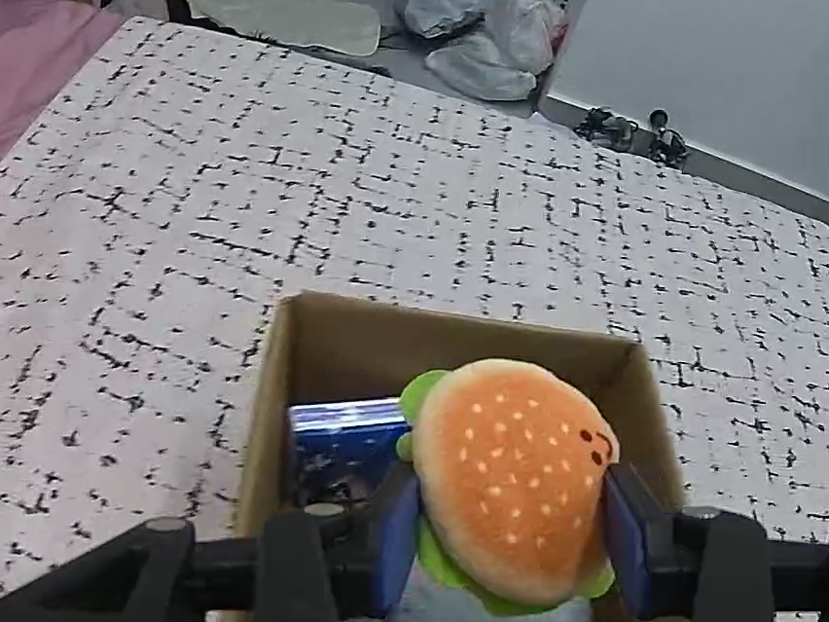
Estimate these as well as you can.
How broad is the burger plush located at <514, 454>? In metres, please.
0.036 metres.

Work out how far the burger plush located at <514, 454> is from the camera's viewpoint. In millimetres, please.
139 millimetres.

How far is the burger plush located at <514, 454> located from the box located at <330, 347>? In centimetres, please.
17.8 centimetres.

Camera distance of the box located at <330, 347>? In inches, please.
11.8 inches.

